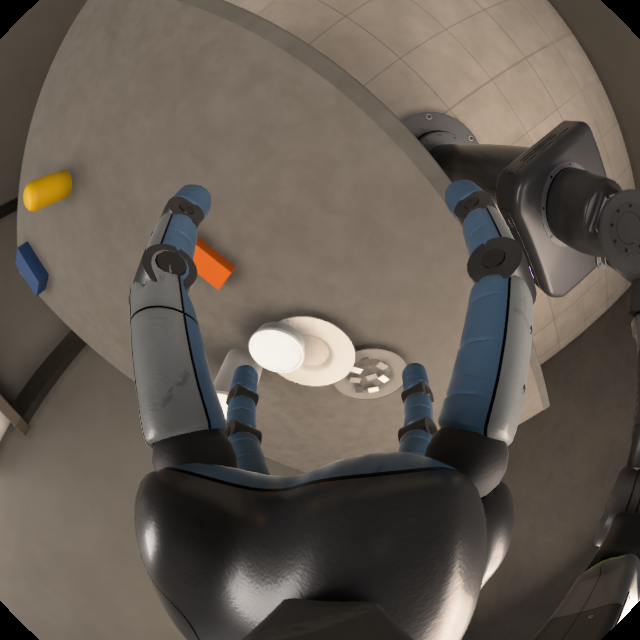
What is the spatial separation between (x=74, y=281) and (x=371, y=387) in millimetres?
884

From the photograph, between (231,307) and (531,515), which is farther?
(531,515)

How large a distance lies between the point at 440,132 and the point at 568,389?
2.028 m

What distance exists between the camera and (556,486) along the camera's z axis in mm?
947

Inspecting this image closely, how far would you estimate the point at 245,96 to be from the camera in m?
0.271

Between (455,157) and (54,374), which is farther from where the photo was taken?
(54,374)

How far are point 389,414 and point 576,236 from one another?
0.638 m

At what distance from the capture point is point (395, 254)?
16.32 inches

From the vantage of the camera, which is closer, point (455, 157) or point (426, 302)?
point (426, 302)

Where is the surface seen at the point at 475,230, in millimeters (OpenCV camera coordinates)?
(50, -29, 68)

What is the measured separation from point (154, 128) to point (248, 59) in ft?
0.650

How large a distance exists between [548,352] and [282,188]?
2338mm

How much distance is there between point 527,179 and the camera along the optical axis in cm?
26.4

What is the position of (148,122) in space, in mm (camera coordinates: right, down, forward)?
(-300, -346, 281)

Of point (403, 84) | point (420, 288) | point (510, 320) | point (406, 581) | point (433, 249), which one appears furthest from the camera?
point (403, 84)

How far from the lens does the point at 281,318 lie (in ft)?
1.687

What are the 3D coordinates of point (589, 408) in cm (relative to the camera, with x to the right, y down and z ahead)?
(198.2, 65.1, 104.6)

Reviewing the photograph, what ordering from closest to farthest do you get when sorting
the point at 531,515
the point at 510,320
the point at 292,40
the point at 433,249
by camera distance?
1. the point at 510,320
2. the point at 292,40
3. the point at 433,249
4. the point at 531,515

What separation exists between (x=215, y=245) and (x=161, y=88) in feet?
1.060

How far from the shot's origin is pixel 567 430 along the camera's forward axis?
1.122 metres

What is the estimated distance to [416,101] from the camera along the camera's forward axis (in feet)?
2.522

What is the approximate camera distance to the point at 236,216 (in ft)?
1.290

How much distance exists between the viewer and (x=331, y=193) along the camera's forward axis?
363 millimetres
